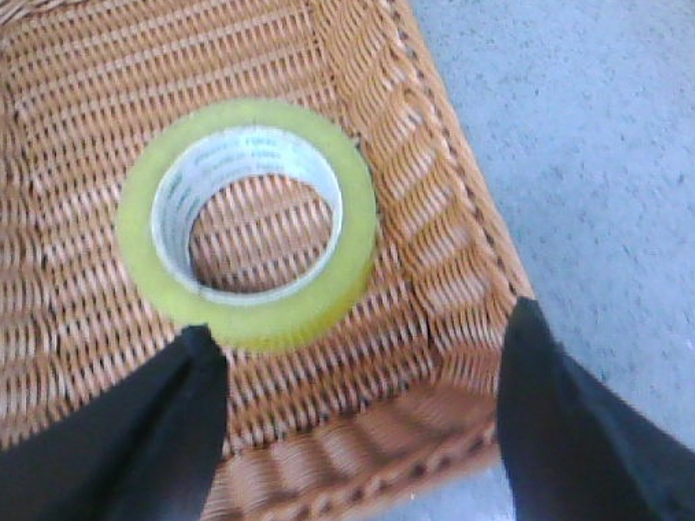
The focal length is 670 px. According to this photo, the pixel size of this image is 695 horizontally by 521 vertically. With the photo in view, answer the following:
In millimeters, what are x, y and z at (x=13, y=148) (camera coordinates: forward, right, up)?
(356, -173, 58)

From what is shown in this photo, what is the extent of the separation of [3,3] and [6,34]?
0.02 meters

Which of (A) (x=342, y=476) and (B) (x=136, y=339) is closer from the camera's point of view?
(A) (x=342, y=476)

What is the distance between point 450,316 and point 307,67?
0.527ft

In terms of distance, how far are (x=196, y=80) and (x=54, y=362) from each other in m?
0.16

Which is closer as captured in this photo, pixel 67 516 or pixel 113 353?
pixel 67 516

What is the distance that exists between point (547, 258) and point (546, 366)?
0.25 metres

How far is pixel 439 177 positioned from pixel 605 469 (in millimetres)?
227

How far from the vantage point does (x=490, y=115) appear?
366 mm

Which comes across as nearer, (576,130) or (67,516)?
(67,516)

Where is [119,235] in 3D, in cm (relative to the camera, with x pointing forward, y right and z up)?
(28.9, -9.6, 1.1)

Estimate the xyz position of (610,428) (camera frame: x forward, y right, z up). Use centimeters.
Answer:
(8.2, 3.2, -2.0)

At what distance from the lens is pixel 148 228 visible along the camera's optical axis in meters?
0.29

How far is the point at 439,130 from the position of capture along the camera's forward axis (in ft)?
0.97

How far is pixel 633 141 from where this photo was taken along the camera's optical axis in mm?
357

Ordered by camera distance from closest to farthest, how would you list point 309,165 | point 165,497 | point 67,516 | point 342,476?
point 67,516, point 165,497, point 342,476, point 309,165

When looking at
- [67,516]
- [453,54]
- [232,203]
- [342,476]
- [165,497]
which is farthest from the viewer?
[453,54]

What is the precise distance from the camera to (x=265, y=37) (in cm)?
37.3

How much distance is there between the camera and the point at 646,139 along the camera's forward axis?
0.36m

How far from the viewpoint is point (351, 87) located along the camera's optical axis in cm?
34.8

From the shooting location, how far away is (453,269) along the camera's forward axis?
0.30 meters

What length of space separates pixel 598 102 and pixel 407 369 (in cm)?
18.4

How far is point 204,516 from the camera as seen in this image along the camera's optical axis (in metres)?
0.27
